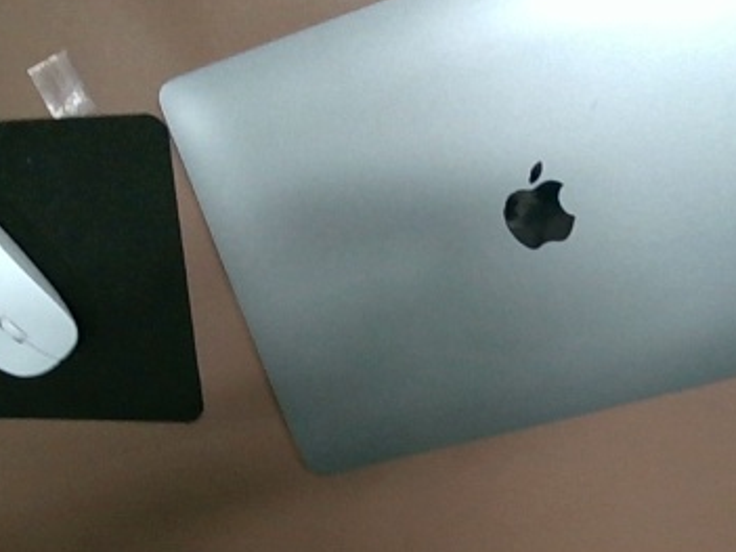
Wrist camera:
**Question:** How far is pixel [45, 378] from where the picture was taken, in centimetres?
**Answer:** It's about 44.4 centimetres away.

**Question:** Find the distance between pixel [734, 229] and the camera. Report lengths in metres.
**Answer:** That's 0.365 metres.

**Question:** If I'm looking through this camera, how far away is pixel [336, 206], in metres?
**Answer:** Around 0.391 metres.

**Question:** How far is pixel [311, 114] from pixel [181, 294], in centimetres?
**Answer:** About 11.5 centimetres apart.

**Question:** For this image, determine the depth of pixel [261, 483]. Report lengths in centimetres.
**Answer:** Approximately 44.0 centimetres.

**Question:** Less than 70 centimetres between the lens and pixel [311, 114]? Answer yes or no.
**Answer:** yes

